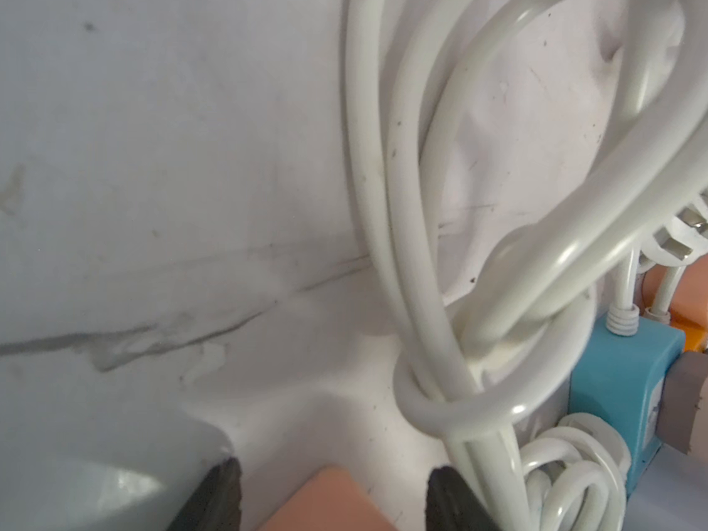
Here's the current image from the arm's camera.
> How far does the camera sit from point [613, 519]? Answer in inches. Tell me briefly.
Roughly 7.3 inches.
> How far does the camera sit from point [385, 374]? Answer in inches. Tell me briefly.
Roughly 5.0 inches.
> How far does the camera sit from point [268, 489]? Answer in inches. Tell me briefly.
Roughly 4.2 inches.
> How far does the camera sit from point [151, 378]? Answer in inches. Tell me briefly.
Roughly 3.2 inches.
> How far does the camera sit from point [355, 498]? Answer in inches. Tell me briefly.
Roughly 4.4 inches.
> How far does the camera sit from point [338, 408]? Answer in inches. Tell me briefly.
Roughly 4.6 inches.
